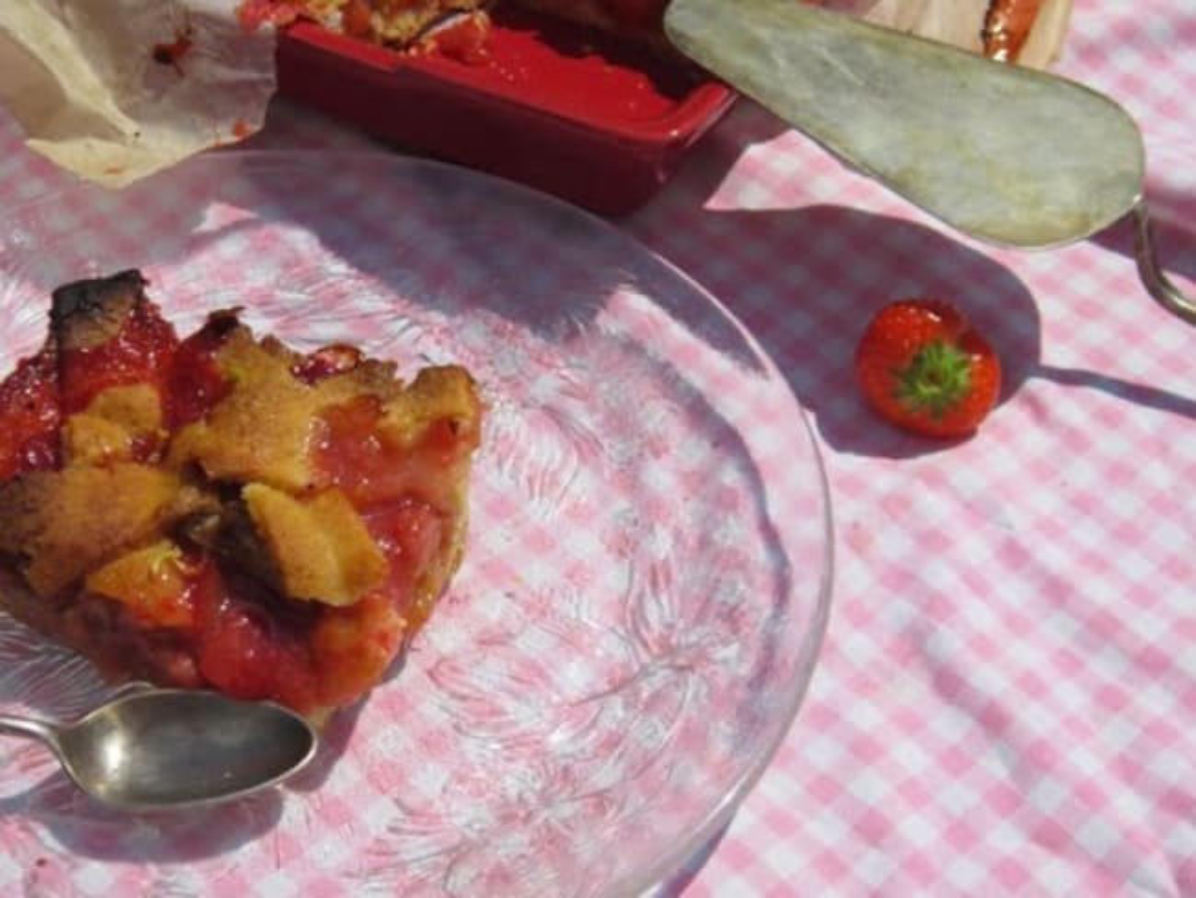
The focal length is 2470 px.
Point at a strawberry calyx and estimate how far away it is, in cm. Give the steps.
Location: (933, 379)
Endpoints: (902, 403), (966, 354)
Size in the image = √((966 - 902)² + (403 - 354)²) = 81 px
True size ≈ 1.8 cm
Depth = focal length × true size / size in the image = 2470 × 1.8 / 81 = 54.9 cm
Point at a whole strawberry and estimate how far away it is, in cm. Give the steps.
Location: (928, 368)
Endpoints: (869, 322), (985, 416)
Size in the image = √((985 - 869)² + (416 - 322)²) = 149 px
True size ≈ 3.4 cm
Depth = focal length × true size / size in the image = 2470 × 3.4 / 149 = 56.4 cm
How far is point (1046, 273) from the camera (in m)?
0.61
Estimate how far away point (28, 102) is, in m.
0.59
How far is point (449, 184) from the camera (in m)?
0.58
